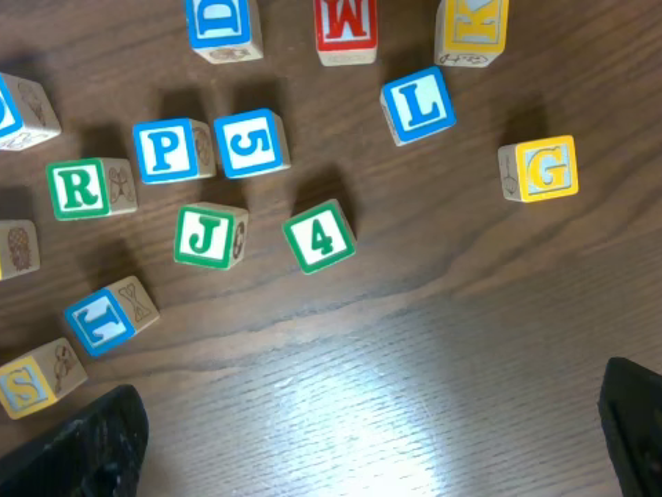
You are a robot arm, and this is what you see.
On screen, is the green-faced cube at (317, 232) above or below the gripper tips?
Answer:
Above.
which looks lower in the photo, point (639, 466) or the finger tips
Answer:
Point (639, 466).
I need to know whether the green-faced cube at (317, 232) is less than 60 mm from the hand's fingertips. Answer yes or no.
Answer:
No.
